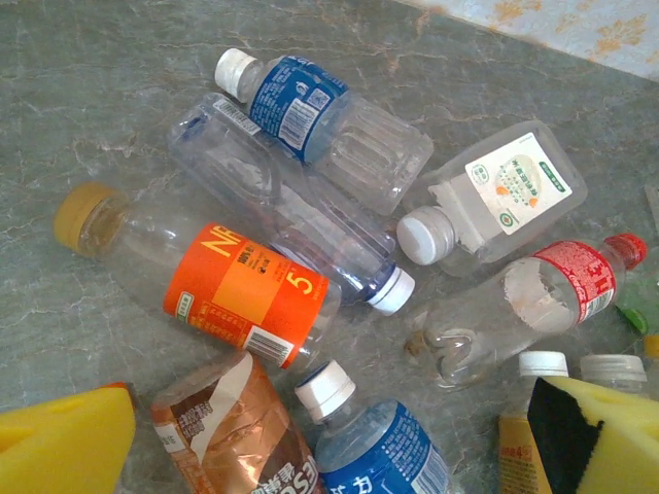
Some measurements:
- If x-coordinates increased from the right edge toward the left edge, would the white-topped bottle at (477, 208) have a lower x-coordinate than the orange-label bottle at (234, 288)?
= yes
- Would a block dropped immediately to the image-right of the orange-label bottle at (234, 288) crowd the space between the orange-label bottle at (234, 288) and the white-topped bottle at (477, 208)?
= yes
